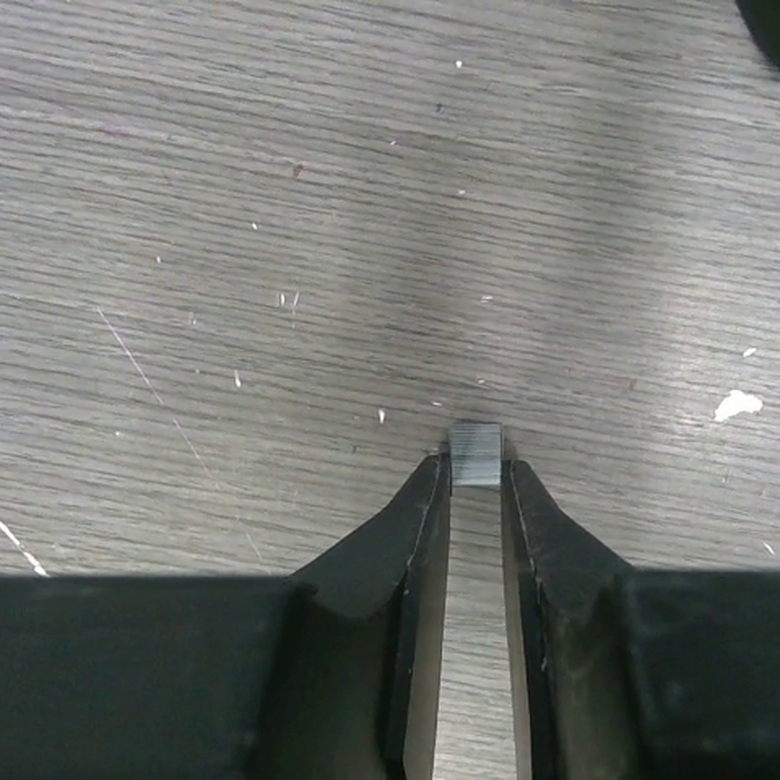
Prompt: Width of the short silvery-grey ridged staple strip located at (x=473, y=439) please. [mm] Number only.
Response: 12

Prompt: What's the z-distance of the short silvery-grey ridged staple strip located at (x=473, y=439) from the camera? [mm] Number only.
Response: 150

